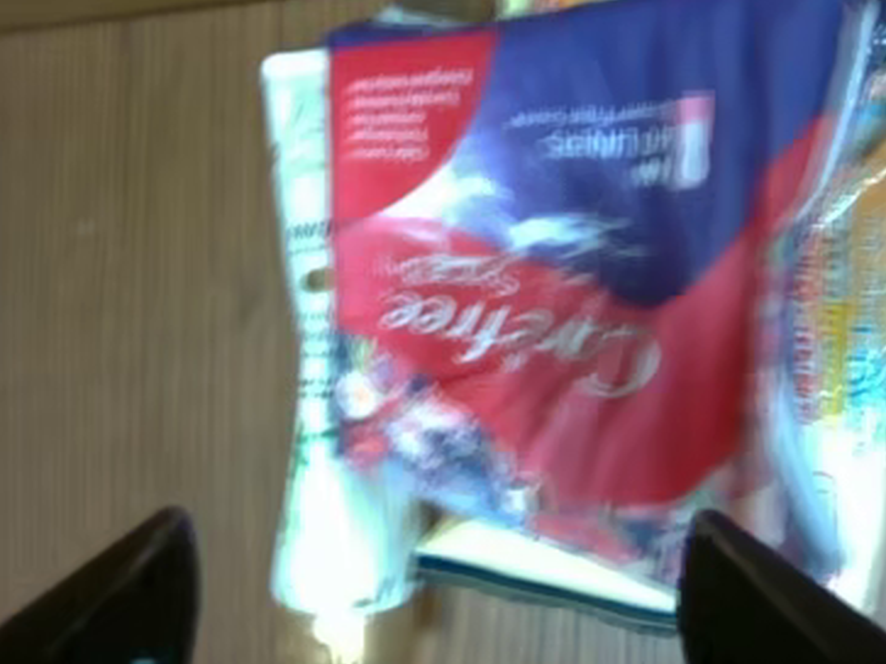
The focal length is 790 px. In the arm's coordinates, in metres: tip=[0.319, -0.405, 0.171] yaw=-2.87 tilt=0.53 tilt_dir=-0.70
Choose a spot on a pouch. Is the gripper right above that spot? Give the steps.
Pouch: at (601, 316)
Where the gripper would land: (569, 406)
Offset right in the image ≈ 0.008 m
Offset up in the image ≈ 0.022 m
Image right, in the arm's axes = (cos(yaw), sin(yaw)) = (cos(-2.87), sin(-2.87)) = (-0.963, -0.268)
Image up, in the arm's axes = (-sin(yaw), cos(yaw)) = (0.268, -0.963)
Move = offset right × image right + offset up × image up = 0.008 × (-0.963, -0.268) + 0.022 × (0.268, -0.963) = (-0.002, -0.023) m
Target = tip + move = (0.319, -0.405) + (-0.002, -0.023) = (0.317, -0.428) m
Distance to move = √((-0.002)² + (-0.023)²) = 0.023 m
Lined up (within 0.02 m)? 0.023 ≥ 0.02, so no
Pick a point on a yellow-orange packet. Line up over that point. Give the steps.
Yellow-orange packet: at (860, 316)
Where the gripper would land: (569, 406)
Offset right in the image ≈ 0.071 m
Offset up in the image ≈ 0.021 m
Image right, in the arm's axes = (cos(yaw), sin(yaw)) = (cos(-2.87), sin(-2.87)) = (-0.963, -0.268)
Image up, in the arm's axes = (-sin(yaw), cos(yaw)) = (0.268, -0.963)
Move = offset right × image right + offset up × image up = 0.071 × (-0.963, -0.268) + 0.021 × (0.268, -0.963) = (-0.063, -0.039) m
Target = tip + move = (0.319, -0.405) + (-0.063, -0.039) = (0.256, -0.444) m
Distance to move = √((-0.063)² + (-0.039)²) = 0.074 m
Lined up before moving (within 0.02 m)? 0.074 ≥ 0.02, so no
